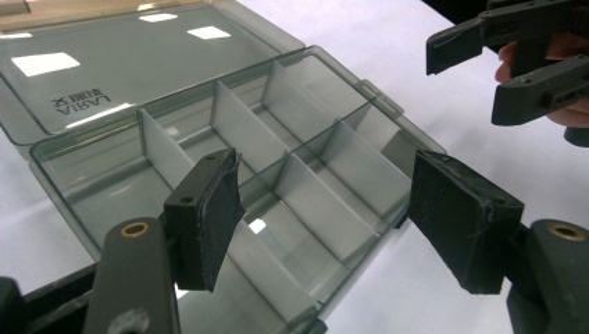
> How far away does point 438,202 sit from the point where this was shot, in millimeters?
74
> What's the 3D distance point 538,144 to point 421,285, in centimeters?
26.7
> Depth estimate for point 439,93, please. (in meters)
0.338
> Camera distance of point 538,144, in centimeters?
34.0
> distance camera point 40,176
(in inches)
4.7
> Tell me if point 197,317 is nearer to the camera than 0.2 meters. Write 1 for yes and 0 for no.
1
